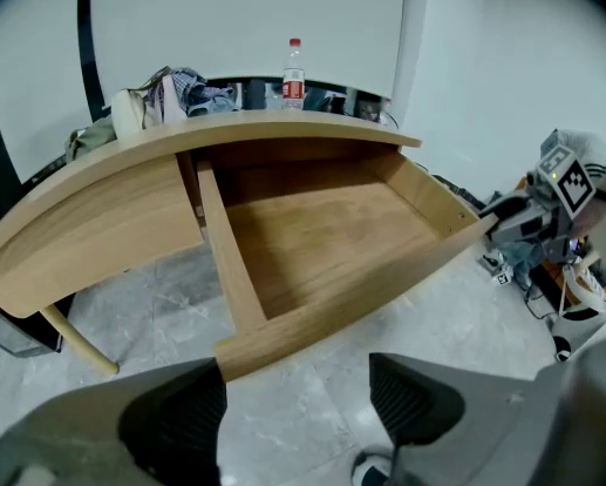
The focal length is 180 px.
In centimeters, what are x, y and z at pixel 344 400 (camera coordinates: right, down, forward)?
(10.1, 36.0, 31.0)

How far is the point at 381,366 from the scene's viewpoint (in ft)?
0.228

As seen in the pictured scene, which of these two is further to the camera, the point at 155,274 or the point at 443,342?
the point at 155,274

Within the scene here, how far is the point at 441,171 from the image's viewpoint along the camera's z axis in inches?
62.49

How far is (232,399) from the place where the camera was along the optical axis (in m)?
0.285

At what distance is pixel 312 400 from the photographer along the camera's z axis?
30.6 cm

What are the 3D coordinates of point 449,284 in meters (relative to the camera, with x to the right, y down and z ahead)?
(0.630, 0.160, 0.625)

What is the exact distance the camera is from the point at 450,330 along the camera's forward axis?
467 millimetres

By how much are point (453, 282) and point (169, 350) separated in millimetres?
1071

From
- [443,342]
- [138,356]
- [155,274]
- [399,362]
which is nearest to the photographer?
[399,362]

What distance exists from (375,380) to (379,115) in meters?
1.457

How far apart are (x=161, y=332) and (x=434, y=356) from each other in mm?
815

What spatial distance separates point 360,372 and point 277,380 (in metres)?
0.210

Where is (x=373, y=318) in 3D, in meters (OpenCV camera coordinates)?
(0.216, 0.224, 0.485)

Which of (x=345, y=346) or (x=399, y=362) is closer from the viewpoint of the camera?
(x=399, y=362)

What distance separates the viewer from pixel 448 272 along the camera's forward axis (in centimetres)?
67.5

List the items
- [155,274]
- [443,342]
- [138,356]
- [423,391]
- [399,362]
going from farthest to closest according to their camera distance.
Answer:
[155,274] → [443,342] → [138,356] → [399,362] → [423,391]

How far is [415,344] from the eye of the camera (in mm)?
427

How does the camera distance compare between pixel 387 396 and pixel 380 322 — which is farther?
pixel 380 322

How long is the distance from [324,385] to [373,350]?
167 millimetres

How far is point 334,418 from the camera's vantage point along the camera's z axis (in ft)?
0.914

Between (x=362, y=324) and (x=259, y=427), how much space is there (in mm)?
378

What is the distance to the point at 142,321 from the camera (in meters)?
0.385
